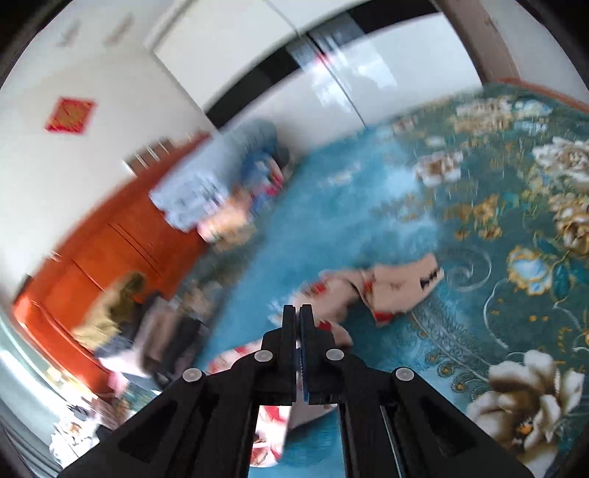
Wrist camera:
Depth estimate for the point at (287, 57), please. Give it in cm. around 116 cm
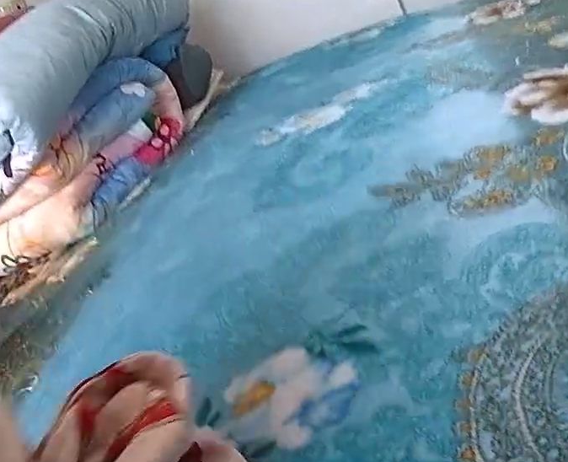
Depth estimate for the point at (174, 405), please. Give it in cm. around 22 cm
